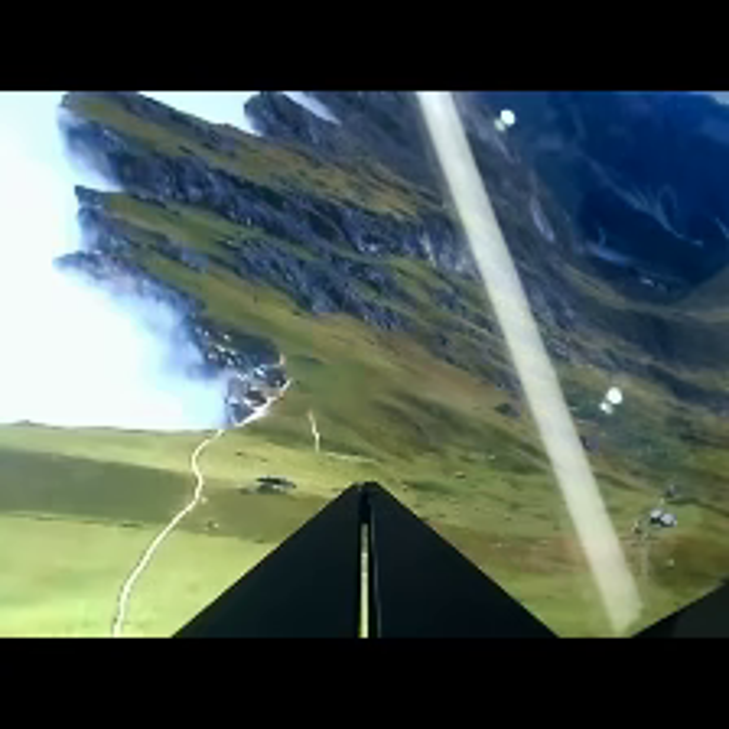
The image puts the point at (652, 193) at a depth of 637 millimeters.
By my estimate, the point at (698, 258) is 635 millimeters from the camera.
Of the point at (327, 209) and the point at (268, 512), the one farther from the camera is the point at (327, 209).
The point at (629, 473) appears at a camera distance of 540 millimeters.
